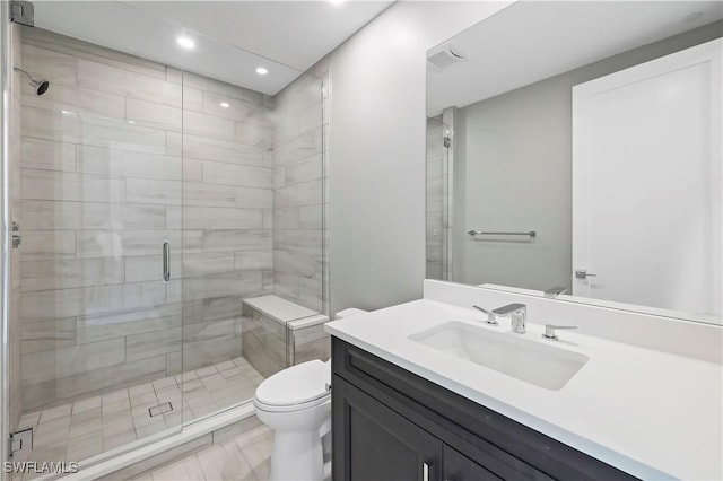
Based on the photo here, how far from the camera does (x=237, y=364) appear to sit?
8.13ft

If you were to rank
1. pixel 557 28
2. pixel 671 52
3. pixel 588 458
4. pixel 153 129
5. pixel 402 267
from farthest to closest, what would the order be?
1. pixel 153 129
2. pixel 402 267
3. pixel 557 28
4. pixel 671 52
5. pixel 588 458

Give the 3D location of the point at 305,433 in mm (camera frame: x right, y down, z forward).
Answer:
(-254, 873, 1408)

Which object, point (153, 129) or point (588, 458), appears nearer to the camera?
point (588, 458)

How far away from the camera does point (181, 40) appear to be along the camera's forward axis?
2039 mm

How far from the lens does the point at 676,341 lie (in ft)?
2.86

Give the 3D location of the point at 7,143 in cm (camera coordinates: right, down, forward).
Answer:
(-150, -41, 131)

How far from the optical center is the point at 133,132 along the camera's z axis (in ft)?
6.89

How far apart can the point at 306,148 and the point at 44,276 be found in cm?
185

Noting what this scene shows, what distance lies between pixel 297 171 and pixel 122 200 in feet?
3.96

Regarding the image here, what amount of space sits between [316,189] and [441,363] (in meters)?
1.79

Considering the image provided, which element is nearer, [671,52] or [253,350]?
[671,52]

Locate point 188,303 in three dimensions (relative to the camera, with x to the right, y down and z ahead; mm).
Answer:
(-1324, 479, 2371)

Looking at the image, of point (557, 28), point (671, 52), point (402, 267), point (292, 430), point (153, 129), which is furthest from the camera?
point (153, 129)

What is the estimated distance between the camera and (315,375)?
5.24 feet

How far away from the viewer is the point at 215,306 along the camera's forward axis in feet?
8.16

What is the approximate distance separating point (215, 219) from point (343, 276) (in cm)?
120

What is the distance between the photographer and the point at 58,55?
1843mm

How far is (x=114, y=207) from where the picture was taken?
2055mm

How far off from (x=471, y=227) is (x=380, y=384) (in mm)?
810

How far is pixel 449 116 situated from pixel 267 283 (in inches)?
78.7

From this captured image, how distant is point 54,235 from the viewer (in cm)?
190

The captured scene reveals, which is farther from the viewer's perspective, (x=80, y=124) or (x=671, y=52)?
(x=80, y=124)
